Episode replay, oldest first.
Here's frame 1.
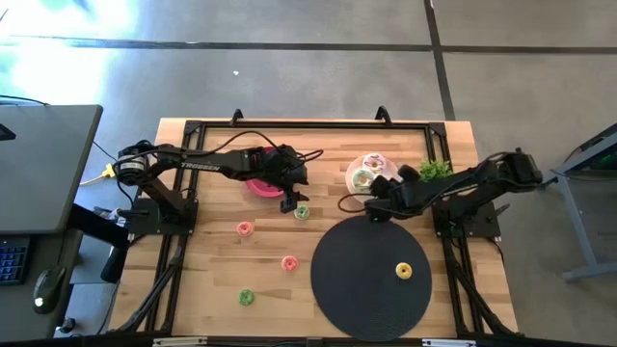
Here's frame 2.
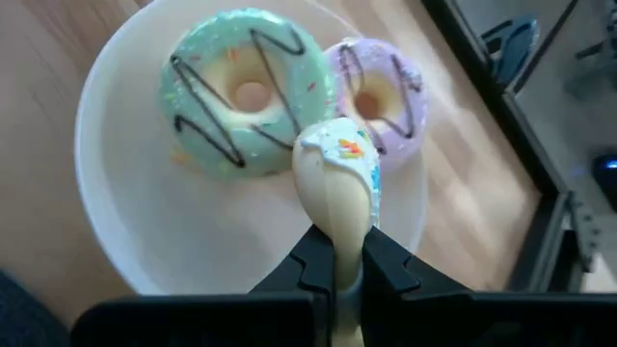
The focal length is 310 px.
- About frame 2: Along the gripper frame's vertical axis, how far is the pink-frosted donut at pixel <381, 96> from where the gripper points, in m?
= up by 0.033
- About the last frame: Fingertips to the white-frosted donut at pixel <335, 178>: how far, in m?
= 0.028
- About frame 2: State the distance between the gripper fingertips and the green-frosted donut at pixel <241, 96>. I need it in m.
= 0.079
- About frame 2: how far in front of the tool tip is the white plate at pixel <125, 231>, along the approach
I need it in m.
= 0.015
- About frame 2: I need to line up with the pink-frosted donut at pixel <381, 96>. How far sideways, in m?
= right by 0.031
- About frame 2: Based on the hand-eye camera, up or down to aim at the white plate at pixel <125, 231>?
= down
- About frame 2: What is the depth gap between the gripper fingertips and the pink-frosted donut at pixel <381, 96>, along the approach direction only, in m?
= 0.099
